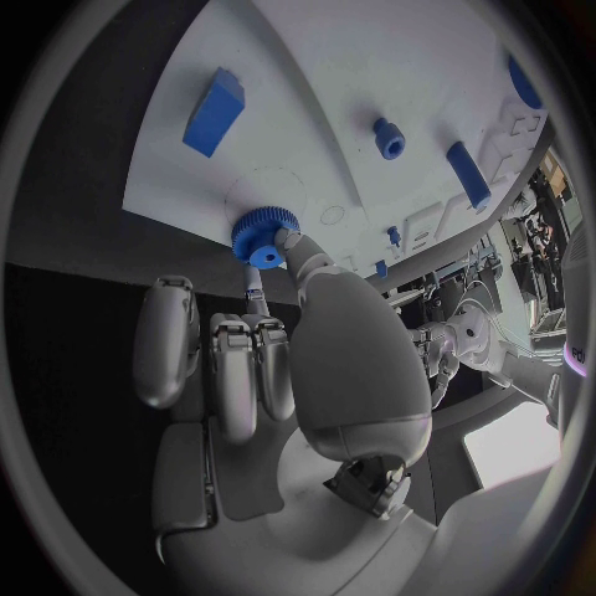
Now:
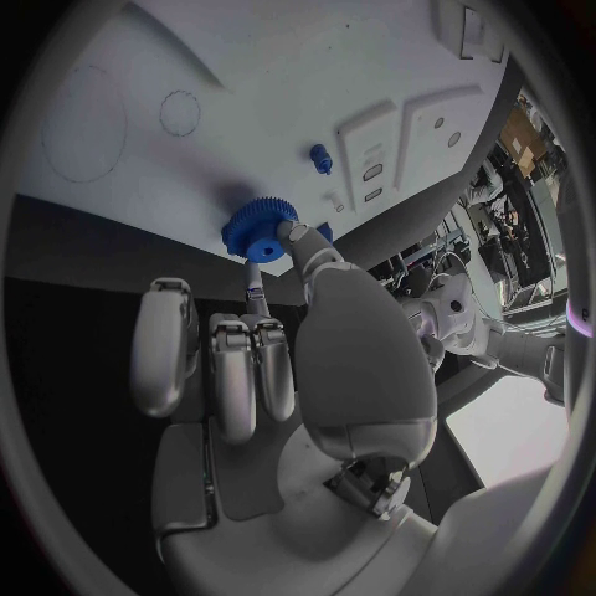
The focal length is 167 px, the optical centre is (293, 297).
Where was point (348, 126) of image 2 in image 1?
[412, 218]
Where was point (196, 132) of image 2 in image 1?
[335, 223]
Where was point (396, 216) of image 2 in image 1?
[433, 250]
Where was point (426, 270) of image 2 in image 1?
[458, 284]
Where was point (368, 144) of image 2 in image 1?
[422, 226]
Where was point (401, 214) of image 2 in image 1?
[437, 248]
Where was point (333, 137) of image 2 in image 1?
[402, 222]
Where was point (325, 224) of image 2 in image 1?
[382, 261]
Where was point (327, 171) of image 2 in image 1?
[397, 246]
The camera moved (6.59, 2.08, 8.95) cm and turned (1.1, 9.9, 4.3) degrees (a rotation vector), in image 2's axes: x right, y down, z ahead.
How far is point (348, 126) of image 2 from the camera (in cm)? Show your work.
Match in image 1: (412, 218)
Lens distortion: too large to triangulate
Depth ~ 9.6 cm
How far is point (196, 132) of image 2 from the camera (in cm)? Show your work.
Match in image 1: (335, 223)
Lens distortion: too large to triangulate
Depth ~ 6.9 cm
